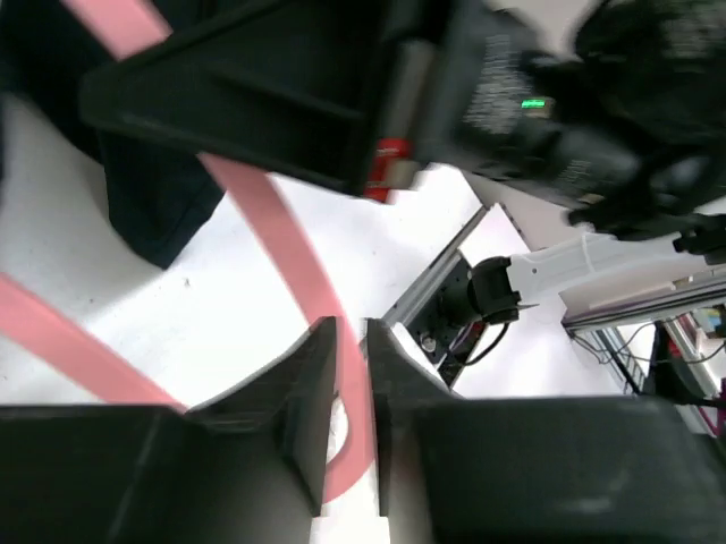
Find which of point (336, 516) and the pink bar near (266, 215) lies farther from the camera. point (336, 516)
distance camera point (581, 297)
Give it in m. roughly 0.884 m
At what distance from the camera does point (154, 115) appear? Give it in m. roughly 0.129 m
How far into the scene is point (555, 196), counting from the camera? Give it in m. roughly 0.199 m
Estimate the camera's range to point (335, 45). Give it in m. roughly 0.141 m
